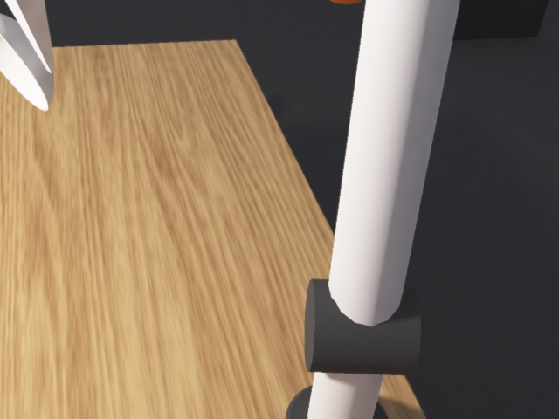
Tell me the distance between the camera and the bowl @ (x=10, y=58). Use cm. No need to be exact. 66 cm
Which one is less deep in the scene, point (x=318, y=274) or point (x=320, y=417)? point (x=320, y=417)
How much farther than point (x=394, y=147) is point (x=452, y=194) from the camera, in cm? No need to be exact. 169 cm
Between point (x=318, y=274) and the bowl @ (x=10, y=58), what's the distance, in cm? No need to be exact. 43 cm
If you stretched a string from point (x=365, y=414) straight to point (x=387, y=391), how long would it be, in cm? No need to be exact. 13 cm
I want to know how far point (x=387, y=391) is from the camera. Use cm. No need to be exact. 73 cm
